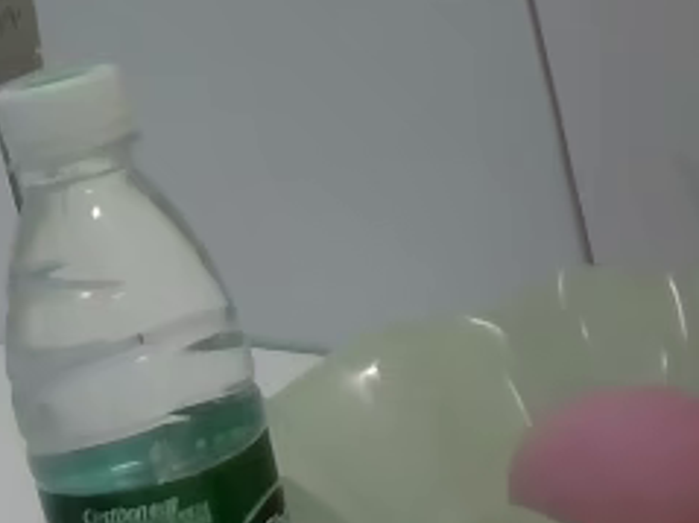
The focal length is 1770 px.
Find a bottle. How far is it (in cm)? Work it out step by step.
Pixel: (138, 404)
Edge pixels: (34, 464), (261, 407)
Size in pixels = sqrt((261 - 34)^2 + (464 - 407)^2) = 234 px
Physical size ≈ 5.7 cm
Depth = focal length * physical size / size in pixels = 1770 * 5.7 / 234 = 43.1 cm
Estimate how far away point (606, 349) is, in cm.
57.6
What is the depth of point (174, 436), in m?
0.415
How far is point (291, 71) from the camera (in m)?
0.751
